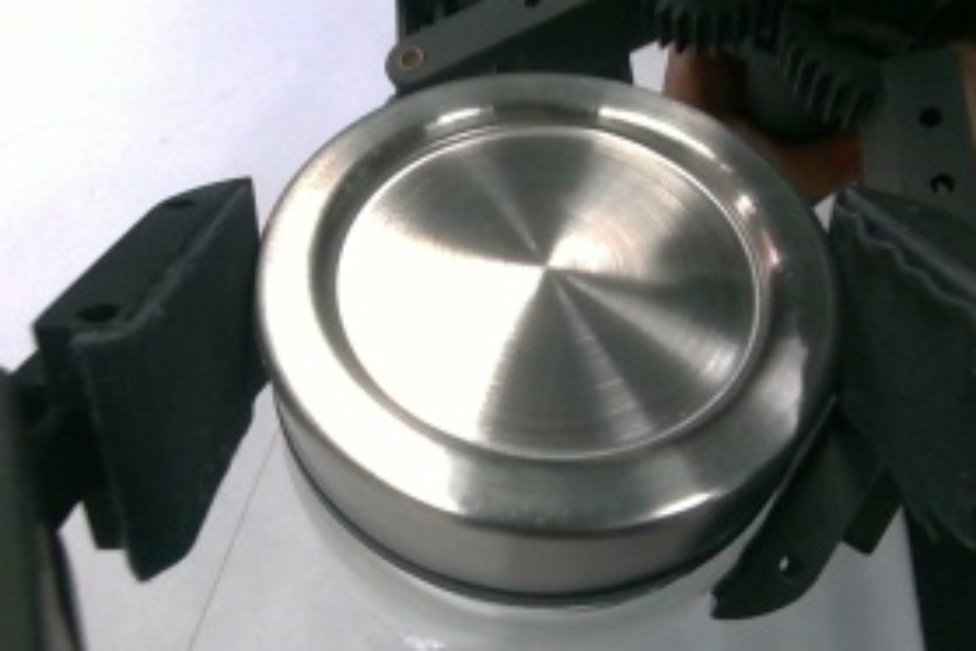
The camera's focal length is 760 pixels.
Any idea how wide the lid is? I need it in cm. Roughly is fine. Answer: 6 cm
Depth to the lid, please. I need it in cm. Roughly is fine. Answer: 9 cm
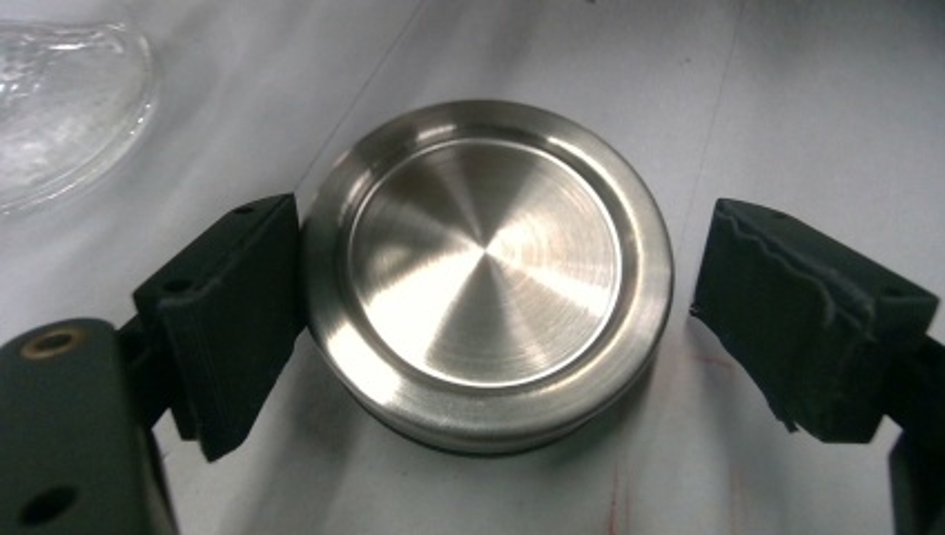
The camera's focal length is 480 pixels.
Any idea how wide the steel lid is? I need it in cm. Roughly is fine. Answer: 7 cm
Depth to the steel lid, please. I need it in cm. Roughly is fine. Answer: 9 cm
